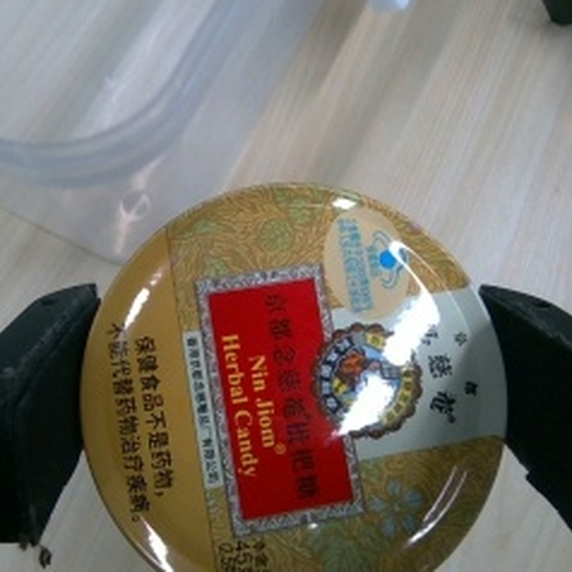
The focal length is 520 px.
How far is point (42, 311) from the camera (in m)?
0.086
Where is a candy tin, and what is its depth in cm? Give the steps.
Position in the image: (294, 385)
Edges: (85, 377), (503, 377)
Size in pixels = 503 - 85 = 418 px
True size: about 6.5 cm
Depth = focal length * true size / size in pixels = 520 * 6.5 / 418 = 8.1 cm
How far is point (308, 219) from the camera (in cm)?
8.2
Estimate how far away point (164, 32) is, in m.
0.248
